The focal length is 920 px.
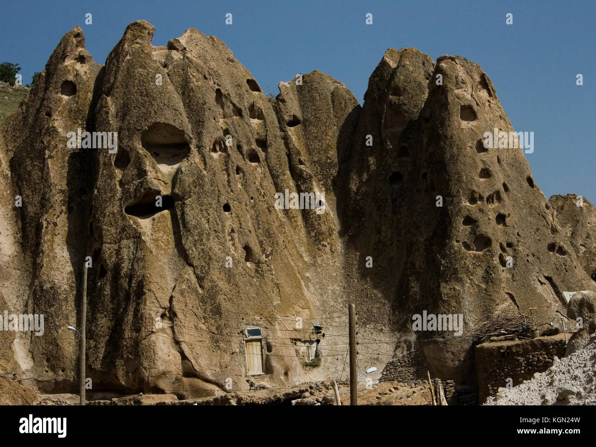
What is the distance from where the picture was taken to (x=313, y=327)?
35.2m

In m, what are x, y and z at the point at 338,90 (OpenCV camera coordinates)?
(1.92, -6.32, 44.03)

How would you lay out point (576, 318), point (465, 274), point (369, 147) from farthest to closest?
point (369, 147), point (465, 274), point (576, 318)

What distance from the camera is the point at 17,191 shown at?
36.7 m

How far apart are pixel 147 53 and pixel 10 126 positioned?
6.56 metres

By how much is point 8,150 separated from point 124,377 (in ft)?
39.2

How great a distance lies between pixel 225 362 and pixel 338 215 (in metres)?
11.0

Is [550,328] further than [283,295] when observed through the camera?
No

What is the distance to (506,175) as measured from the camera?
3795cm

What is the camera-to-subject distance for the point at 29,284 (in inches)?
1361

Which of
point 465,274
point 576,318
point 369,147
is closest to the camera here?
point 576,318

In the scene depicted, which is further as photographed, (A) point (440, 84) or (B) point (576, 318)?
(A) point (440, 84)

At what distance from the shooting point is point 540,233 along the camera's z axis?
124 feet

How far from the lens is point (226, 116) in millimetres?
38318

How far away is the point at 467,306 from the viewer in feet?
109

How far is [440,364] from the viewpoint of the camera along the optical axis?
32.4 meters

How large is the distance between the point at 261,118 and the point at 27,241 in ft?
39.9

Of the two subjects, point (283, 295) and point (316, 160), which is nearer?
point (283, 295)

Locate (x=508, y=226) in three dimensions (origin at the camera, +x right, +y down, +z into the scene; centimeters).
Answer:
(803, 12, 3527)

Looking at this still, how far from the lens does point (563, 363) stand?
23.4 meters

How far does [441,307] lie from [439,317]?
372 mm

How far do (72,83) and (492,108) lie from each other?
1800 centimetres

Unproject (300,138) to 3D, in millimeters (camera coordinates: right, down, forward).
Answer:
(130, -3943, 42687)
